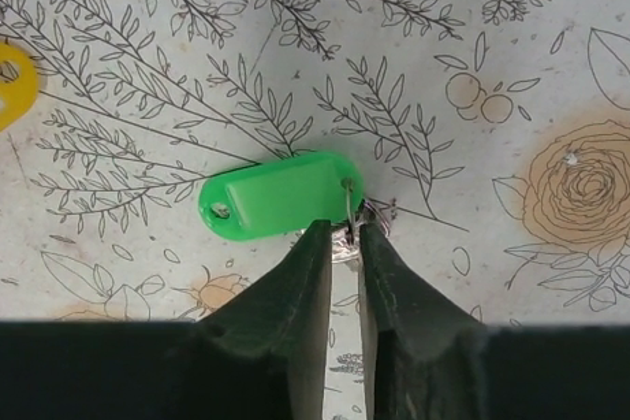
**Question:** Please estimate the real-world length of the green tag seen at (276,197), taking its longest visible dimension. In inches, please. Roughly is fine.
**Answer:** 2 inches, roughly.

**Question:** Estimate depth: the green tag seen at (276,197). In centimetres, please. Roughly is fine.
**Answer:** Close to 15 centimetres.

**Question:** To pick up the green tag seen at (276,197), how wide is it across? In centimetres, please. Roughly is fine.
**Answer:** Close to 2 centimetres.

